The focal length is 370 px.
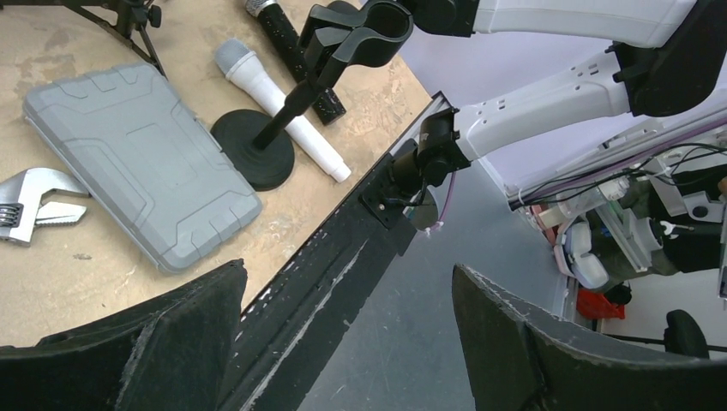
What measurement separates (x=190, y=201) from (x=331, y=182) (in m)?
0.221

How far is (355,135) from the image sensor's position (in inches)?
23.70

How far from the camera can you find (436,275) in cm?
59.9

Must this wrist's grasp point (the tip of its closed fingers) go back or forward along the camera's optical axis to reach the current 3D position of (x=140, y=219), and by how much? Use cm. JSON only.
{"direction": "forward", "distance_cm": 16.9}

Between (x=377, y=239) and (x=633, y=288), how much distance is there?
2.912 m

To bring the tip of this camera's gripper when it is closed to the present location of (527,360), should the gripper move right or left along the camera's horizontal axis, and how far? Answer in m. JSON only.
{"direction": "right", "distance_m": 0.043}

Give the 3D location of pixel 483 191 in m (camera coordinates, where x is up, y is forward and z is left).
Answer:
(0.037, 0.789, -0.244)

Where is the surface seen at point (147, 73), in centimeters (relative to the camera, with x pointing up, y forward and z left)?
(13.5, 36.4, 22.2)

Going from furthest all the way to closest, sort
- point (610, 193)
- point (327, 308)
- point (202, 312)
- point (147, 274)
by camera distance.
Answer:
point (610, 193), point (327, 308), point (147, 274), point (202, 312)

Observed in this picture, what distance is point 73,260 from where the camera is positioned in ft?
1.033

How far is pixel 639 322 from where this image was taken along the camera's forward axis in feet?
8.034

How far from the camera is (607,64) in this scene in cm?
38.8

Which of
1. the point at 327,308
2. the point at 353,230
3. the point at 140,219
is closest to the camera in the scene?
the point at 140,219

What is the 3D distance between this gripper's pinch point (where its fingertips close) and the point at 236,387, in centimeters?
28.9

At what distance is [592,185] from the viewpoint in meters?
0.734

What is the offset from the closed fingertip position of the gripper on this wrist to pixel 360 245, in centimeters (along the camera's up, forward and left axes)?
(-2.7, 37.2, 0.4)

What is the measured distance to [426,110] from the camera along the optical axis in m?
0.769

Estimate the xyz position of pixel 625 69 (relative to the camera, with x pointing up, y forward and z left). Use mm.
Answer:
(141, 369, -260)

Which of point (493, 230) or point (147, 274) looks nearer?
point (147, 274)

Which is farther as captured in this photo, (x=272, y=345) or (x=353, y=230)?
(x=353, y=230)

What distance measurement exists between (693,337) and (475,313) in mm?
2405

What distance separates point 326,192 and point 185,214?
214 mm

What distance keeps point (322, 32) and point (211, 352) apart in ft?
0.817

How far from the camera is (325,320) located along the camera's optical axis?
44.4 centimetres

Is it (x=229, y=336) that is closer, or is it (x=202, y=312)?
(x=202, y=312)

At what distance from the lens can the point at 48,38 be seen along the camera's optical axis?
361 mm

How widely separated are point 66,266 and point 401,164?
1.403 feet
